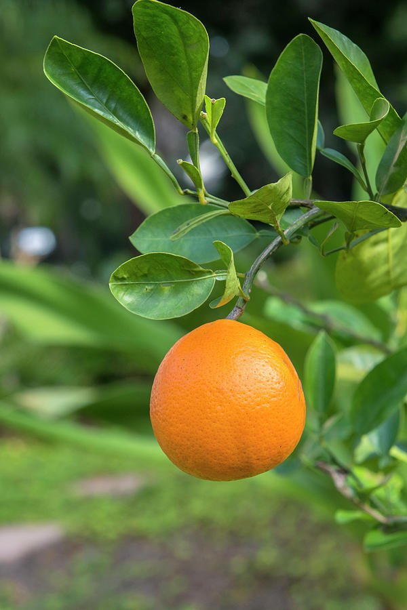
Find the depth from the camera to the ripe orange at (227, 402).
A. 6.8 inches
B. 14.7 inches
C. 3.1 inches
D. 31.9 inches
B
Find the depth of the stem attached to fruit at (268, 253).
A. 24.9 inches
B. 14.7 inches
B
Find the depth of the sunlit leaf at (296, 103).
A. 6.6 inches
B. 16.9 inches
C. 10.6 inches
B
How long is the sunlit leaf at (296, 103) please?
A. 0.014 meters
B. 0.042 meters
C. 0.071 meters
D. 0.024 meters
C
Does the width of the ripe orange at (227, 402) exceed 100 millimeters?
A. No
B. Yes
A
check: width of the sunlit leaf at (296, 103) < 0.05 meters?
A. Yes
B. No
A
